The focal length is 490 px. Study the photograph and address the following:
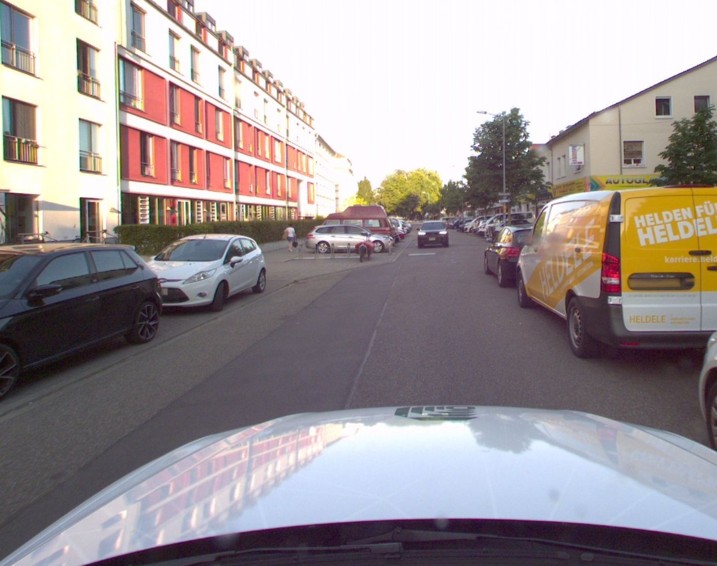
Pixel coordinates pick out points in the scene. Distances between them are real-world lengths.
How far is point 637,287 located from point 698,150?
2690 cm

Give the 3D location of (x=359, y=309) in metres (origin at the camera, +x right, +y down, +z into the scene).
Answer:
(0.07, 0.45, 9.17)

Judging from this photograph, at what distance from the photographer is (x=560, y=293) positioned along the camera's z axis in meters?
5.93

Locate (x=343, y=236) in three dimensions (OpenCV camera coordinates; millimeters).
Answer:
(-612, -2401, 25389)

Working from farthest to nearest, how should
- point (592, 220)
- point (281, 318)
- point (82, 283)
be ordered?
point (281, 318)
point (82, 283)
point (592, 220)

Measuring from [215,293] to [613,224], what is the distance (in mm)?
7649

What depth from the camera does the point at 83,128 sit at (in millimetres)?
23961

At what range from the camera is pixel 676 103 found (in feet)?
94.0

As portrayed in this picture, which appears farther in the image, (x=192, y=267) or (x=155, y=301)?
(x=192, y=267)

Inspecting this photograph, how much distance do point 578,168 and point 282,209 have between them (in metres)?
31.5

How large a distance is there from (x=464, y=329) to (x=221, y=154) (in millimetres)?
34991

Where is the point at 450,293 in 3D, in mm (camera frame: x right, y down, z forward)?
(2026, 226, 10554)

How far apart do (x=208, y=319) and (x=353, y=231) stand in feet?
52.9

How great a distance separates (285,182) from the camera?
54.5 m

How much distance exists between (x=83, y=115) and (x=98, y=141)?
61.8 inches

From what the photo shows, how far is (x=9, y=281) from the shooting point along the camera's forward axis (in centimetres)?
694

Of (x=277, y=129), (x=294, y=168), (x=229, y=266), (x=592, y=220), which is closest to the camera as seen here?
(x=592, y=220)

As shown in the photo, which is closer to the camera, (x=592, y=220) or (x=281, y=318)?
(x=592, y=220)

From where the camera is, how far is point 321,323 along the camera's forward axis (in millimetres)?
8113

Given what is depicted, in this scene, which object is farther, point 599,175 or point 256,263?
point 599,175

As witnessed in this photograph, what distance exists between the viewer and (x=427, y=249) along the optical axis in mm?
27012

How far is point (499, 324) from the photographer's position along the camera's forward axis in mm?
7215

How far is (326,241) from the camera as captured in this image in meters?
25.4
